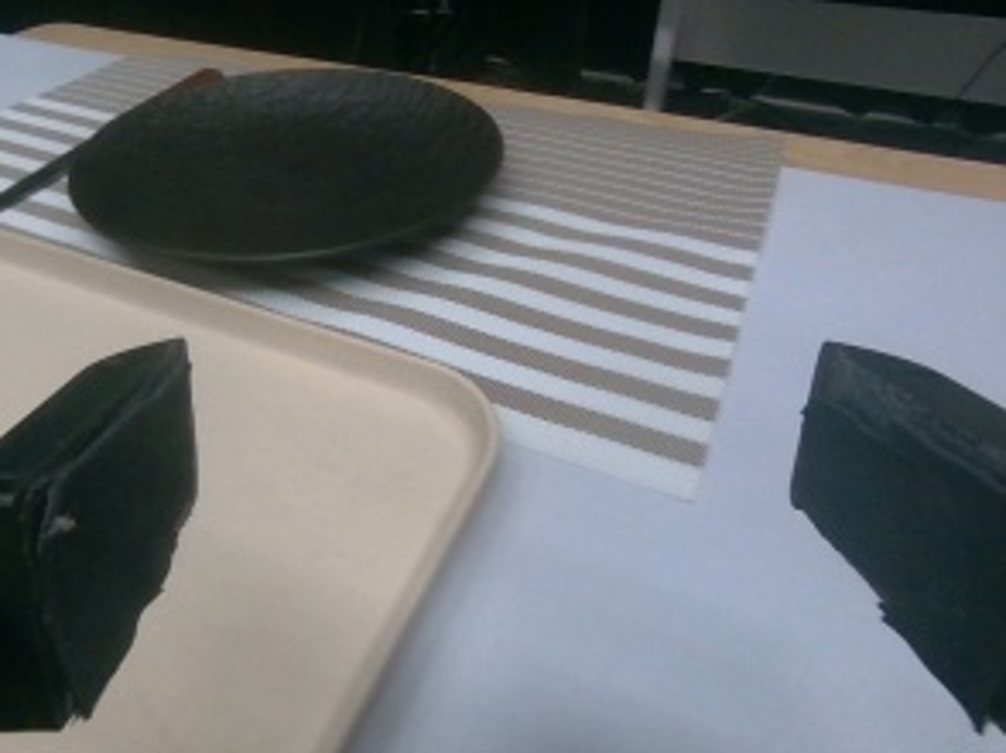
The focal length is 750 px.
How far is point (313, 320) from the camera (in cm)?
29.3
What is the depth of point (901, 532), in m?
0.075
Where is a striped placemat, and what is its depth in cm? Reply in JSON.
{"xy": [573, 299], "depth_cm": 30.1}
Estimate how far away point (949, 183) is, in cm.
41.3
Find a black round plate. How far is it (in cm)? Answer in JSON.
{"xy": [278, 166], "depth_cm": 38.2}
